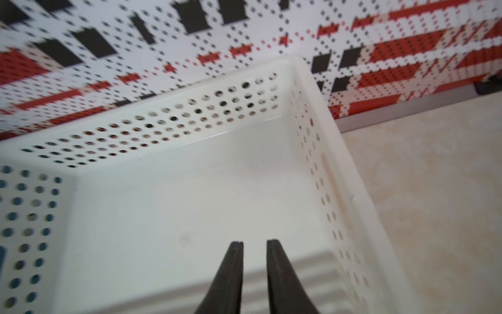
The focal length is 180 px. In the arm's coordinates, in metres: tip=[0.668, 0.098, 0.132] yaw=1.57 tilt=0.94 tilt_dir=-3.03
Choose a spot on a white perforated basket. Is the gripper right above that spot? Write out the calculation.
White perforated basket: at (133, 189)
Spot straight below the gripper: (266, 253)
Error right in the picture: about -0.177 m
Error up in the picture: about 0.069 m
Picture right, in the arm's axes = (cos(yaw), sin(yaw)) = (cos(1.57), sin(1.57)) = (0.001, 1.000)
Picture up, in the arm's axes = (-sin(yaw), cos(yaw)) = (-1.000, 0.001)
Move = error right * picture right + error up * picture up = -0.177 * (0.001, 1.000) + 0.069 * (-1.000, 0.001) = (-0.069, -0.177) m
Goal = tip + move = (0.668, 0.098) + (-0.069, -0.177) = (0.599, -0.079) m
Length of the move = sqrt((-0.069)^2 + (-0.177)^2) = 0.190 m
Lined up (within 0.02 m)? 0.190 >= 0.02, so no
